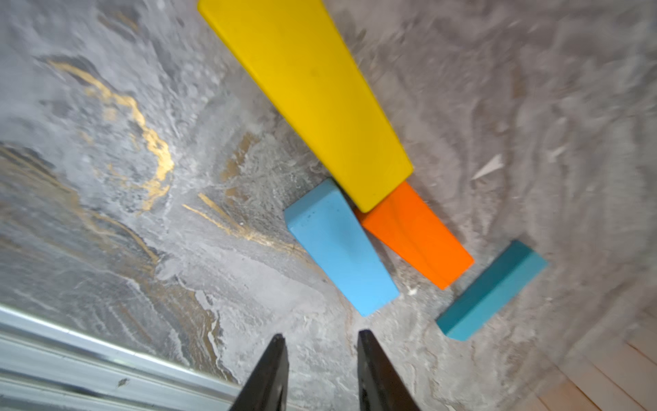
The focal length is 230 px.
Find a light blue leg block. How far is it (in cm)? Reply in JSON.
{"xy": [322, 223], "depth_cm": 10.4}
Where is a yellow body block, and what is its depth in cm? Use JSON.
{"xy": [281, 36], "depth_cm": 6.8}
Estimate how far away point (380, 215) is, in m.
0.111
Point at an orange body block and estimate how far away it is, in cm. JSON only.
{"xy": [402, 221], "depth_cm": 11.7}
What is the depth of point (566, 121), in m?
0.131
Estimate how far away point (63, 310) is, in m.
0.110
